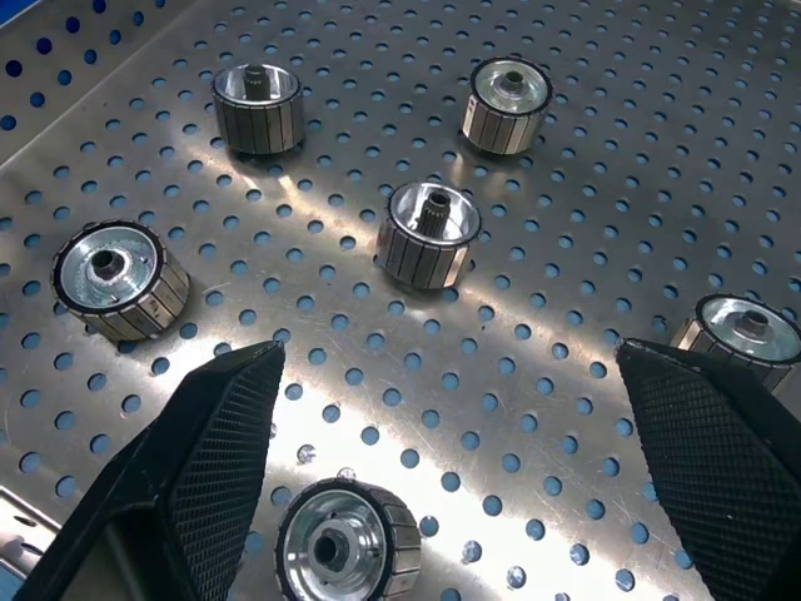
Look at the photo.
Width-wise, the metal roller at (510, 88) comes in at 3 centimetres.
